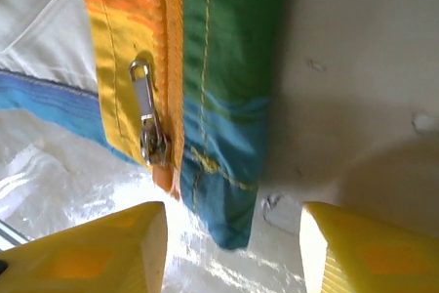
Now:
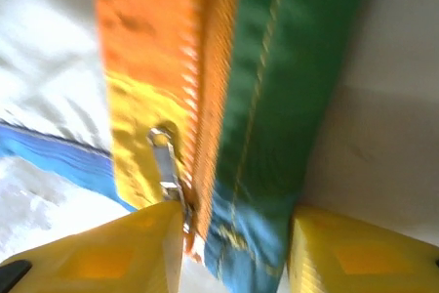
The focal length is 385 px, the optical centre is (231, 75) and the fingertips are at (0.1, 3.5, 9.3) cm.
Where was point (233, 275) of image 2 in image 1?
[207, 203]
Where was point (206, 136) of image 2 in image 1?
[172, 50]
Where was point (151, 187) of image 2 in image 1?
[133, 125]
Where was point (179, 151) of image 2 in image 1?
[154, 79]
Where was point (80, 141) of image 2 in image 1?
[71, 83]
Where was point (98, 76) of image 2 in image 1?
[79, 9]
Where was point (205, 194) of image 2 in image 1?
[177, 119]
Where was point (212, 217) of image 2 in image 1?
[184, 142]
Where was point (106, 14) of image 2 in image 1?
out of view
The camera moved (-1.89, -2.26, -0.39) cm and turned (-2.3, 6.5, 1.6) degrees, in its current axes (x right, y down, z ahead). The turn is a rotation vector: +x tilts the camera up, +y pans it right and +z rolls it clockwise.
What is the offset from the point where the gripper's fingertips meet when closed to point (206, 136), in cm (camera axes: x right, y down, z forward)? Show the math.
Match in image 1: (172, 50)
Lens distortion: small
Without the rotation = (172, 50) rotated by (2.3, -6.5, -1.6) degrees = (125, 36)
Parallax in y = 36 - 136 = -100 px
Pixels from centre = 36 - 75 = -39 px
Depth = (focal length * move down - pixels from centre * move ahead) / parallax = (385 * (-2.26) - (-39) * (-0.39)) / (-100) = (-870.1 - 15.21) / (-100) = -885.31 / (-100) = 8.9 cm
Right of the camera = (x - centre x) * depth / focal length = (206 - 231) * 8.9 / 385 = -0.6 cm
Down from the camera = (y - centre y) * depth / focal length = (136 - 75) * 8.9 / 385 = 1.4 cm
From the fingertips = (right, down, depth) - fingertips = (-0.6, 1.4, 8.9) - (0.1, 3.5, 9.3) = (-0.7, -2.1, -0.4) cm
Is that point where the fingertips would close? no
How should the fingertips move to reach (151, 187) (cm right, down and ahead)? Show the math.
Match in image 1: (133, 125)
Lens distortion: small
Without the rotation = (133, 125) rotated by (2.3, -6.5, -1.6) degrees = (87, 114)
Parallax in y = 114 - 187 = -73 px
Pixels from centre = 114 - 75 = 39 px
Depth = (focal length * move down - pixels from centre * move ahead) / parallax = (385 * (-2.26) - 39 * (-0.39)) / (-73) = (-870.1 - (-15.21)) / (-73) = -854.89 / (-73) = 11.7 cm
Right of the camera = (x - centre x) * depth / focal length = (151 - 231) * 11.7 / 385 = -2.4 cm
Down from the camera = (y - centre y) * depth / focal length = (187 - 75) * 11.7 / 385 = 3.4 cm
From the fingertips = (right, down, depth) - fingertips = (-2.4, 3.4, 11.7) - (0.1, 3.5, 9.3) = (-2.5, -0.1, 2.4) cm
Is that point where the fingertips would close? no
